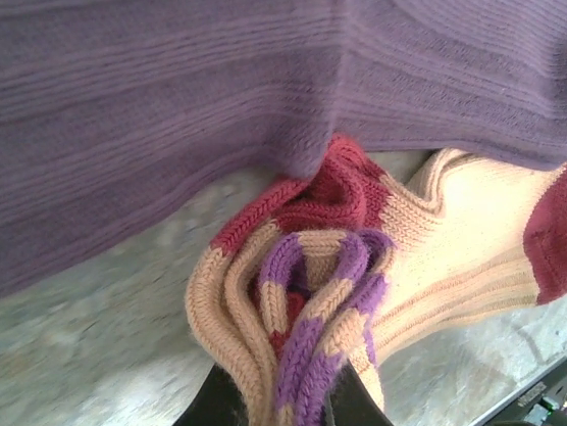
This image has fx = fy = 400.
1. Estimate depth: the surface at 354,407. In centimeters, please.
Around 5.9cm.
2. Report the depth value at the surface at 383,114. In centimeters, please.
It's about 10.0cm away.
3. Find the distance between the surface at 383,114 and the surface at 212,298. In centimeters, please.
Close to 6.0cm.
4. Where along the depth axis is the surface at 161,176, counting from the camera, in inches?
About 2.9in.
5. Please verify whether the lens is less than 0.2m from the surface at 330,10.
Yep
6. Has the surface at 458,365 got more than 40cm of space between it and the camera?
Nope
